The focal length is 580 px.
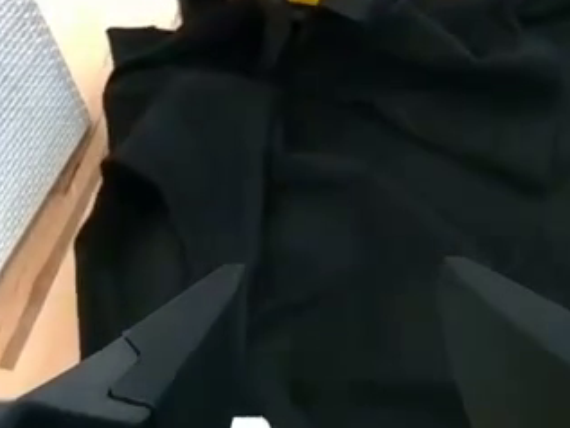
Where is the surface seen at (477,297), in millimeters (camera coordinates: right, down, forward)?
(29, 13, 88)

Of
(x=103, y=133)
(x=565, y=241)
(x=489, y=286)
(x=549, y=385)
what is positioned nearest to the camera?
(x=549, y=385)

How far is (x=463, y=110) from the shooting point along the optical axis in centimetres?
31.8

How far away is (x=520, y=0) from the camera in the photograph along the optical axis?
1.142 ft

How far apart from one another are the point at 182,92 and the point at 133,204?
0.07 m

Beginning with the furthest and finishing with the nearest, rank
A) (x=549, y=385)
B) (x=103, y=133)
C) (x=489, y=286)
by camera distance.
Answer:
(x=103, y=133)
(x=489, y=286)
(x=549, y=385)

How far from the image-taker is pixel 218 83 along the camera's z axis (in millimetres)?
332

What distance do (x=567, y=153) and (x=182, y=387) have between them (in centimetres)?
28.6

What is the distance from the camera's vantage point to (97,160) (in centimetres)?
37.1

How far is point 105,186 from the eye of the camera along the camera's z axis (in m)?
0.31

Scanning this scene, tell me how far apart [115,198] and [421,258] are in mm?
160

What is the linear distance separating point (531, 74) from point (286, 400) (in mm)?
217

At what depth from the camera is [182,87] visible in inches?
12.97

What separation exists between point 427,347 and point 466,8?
210 mm

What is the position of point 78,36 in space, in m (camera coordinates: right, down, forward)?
(-0.154, -0.132, 0.429)

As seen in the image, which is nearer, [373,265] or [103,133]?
[373,265]

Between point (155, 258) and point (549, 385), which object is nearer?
point (549, 385)

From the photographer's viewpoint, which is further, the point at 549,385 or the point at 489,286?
the point at 489,286

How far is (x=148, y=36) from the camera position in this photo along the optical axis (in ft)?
1.20

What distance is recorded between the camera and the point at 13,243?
0.33 metres

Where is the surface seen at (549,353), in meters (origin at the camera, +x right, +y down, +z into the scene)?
(0.032, 0.017, 0.069)

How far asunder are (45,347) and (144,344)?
266 mm

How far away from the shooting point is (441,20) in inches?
13.62
